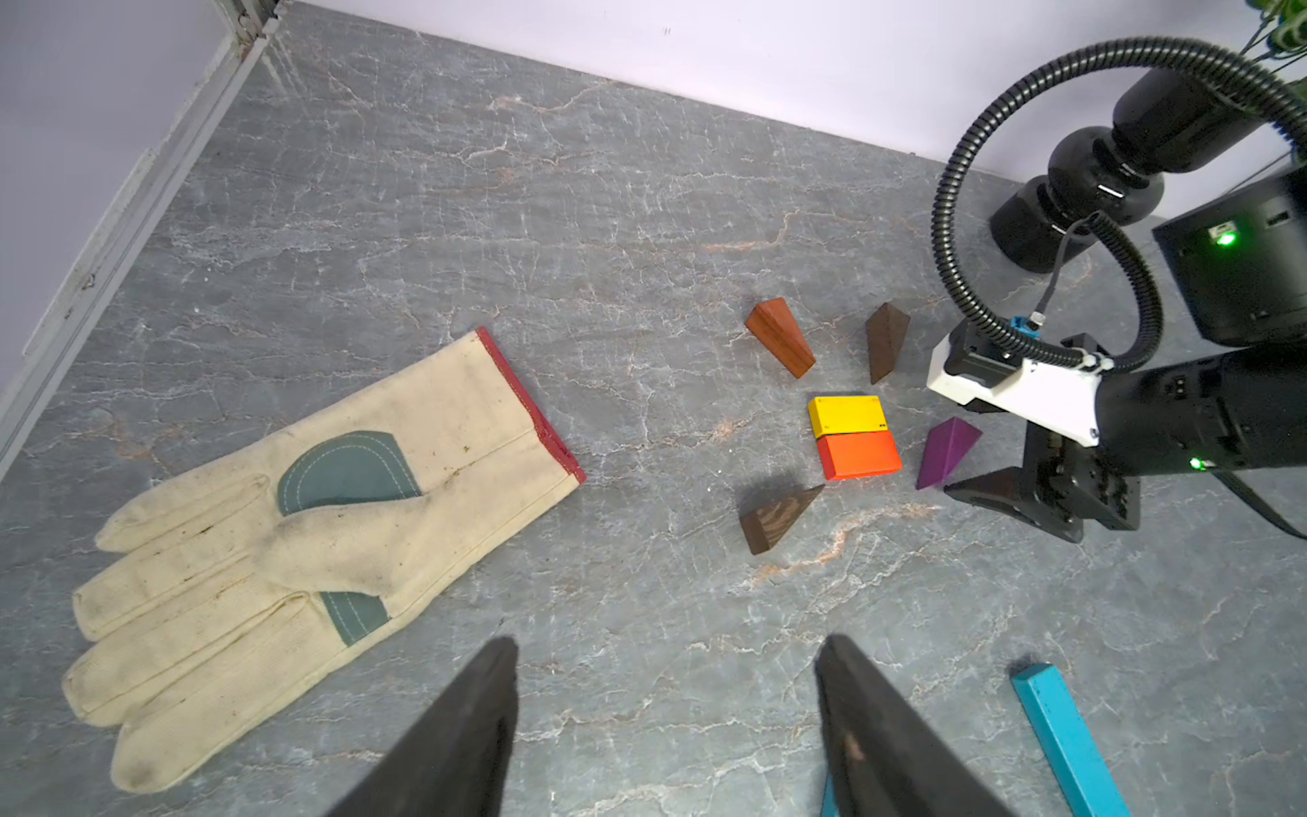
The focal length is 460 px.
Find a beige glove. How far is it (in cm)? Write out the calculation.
Position in the image: (318, 538)
Edges: (229, 454), (365, 651)
Size in pixels = √((365 − 229)² + (651 − 454)²) = 239 px
Real size ≈ 13.5 cm
Distance = focal length × real size / size in pixels = 460 × 13.5 / 239 = 26.0 cm
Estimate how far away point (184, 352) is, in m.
0.294
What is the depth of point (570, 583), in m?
0.290
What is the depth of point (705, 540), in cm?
31.8
